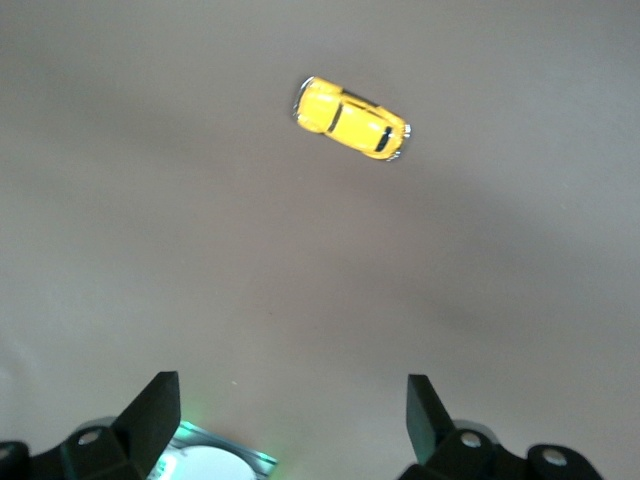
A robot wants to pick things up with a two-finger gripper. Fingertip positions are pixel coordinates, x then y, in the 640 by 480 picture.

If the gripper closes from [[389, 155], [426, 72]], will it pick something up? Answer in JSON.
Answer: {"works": false, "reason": "finger_hits_object"}

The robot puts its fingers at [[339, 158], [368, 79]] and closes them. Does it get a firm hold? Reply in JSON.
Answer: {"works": true}

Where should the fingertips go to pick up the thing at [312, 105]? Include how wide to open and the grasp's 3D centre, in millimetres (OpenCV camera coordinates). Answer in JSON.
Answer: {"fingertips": [[339, 150], [365, 88]], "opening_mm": 63, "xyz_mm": [29, -118, 377]}

